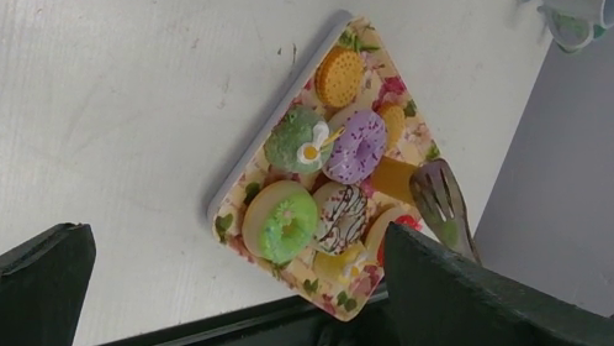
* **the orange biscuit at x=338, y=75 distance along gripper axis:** 0.254 m
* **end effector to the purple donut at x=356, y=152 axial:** 0.221 m
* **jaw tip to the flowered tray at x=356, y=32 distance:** 0.333 m
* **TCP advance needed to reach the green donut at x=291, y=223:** 0.167 m
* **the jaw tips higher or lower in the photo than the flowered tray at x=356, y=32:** lower
